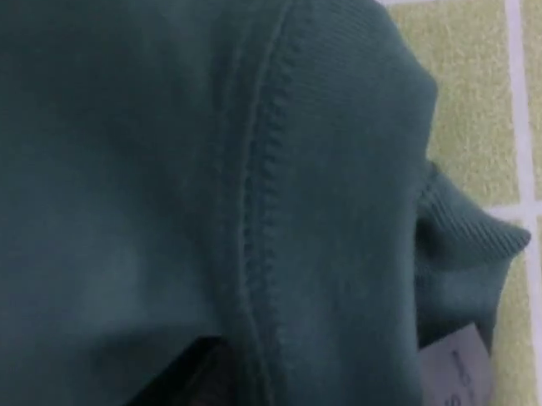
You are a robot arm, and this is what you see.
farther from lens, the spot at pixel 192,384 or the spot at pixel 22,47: The spot at pixel 22,47
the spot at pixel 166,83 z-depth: 12.7 cm
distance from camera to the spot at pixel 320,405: 12.2 cm
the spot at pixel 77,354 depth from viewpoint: 13.5 cm
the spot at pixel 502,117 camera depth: 13.3 cm
